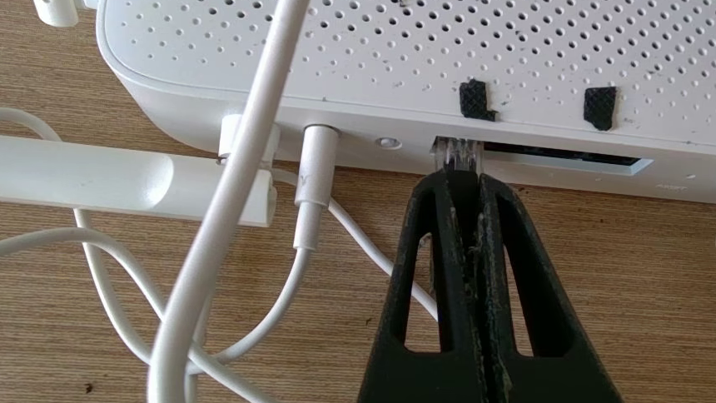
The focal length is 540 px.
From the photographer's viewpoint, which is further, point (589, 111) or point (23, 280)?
point (23, 280)

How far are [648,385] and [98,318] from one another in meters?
0.146

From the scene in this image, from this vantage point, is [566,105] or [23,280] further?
[23,280]

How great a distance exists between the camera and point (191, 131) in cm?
14.3

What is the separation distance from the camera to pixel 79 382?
0.452 feet

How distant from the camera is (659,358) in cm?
14.0

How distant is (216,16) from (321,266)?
0.219 ft

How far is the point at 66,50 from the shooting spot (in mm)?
166

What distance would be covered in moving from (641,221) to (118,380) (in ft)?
0.490

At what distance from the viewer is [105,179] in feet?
0.417

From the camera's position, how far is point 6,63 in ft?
0.541

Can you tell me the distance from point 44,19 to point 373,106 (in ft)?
0.296

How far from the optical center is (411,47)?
12.6cm

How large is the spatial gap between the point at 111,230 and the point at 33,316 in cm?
2.8

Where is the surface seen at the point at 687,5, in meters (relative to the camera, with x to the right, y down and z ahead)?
(0.086, -0.051, 0.131)

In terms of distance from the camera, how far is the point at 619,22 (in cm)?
12.9

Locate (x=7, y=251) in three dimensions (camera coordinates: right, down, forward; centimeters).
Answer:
(-8.2, 1.2, 13.5)

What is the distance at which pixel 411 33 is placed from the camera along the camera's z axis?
127 millimetres

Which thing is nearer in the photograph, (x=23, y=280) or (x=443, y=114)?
(x=443, y=114)

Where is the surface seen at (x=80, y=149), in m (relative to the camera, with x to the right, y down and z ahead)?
(-0.063, -0.012, 0.130)

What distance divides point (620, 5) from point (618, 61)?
0.017 meters
